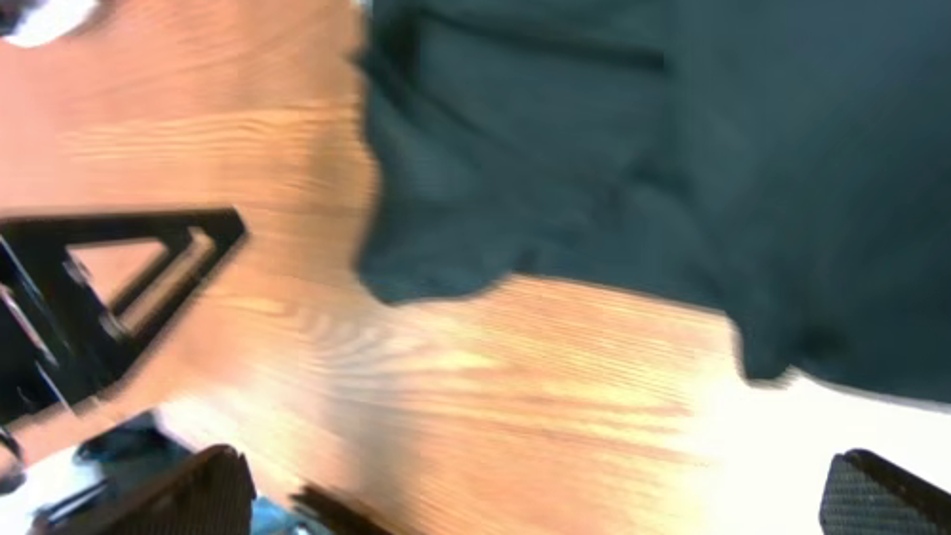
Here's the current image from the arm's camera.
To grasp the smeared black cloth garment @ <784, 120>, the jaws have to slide right.
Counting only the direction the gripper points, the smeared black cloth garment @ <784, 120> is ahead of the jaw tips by 0.13 metres.
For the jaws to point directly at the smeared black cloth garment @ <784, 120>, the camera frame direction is up.
